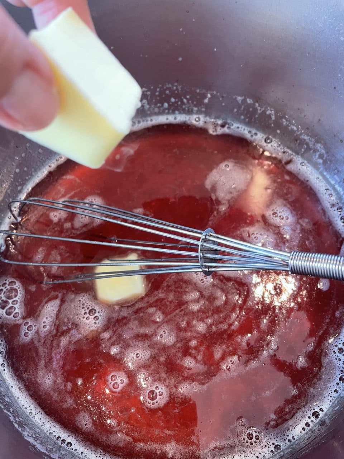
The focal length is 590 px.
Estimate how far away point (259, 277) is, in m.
0.256
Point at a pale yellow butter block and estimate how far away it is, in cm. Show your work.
Location: (85, 92)
Endpoints: (68, 8), (98, 166)
Size in pixels = √((98 − 68)² + (166 − 8)²) = 161 px
True size ≈ 4.8 cm
Depth = focal length × true size ÷ size in pixels = 590 × 4.8 ÷ 161 = 17.6 cm
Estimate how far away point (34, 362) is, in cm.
24.6
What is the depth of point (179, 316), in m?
0.250
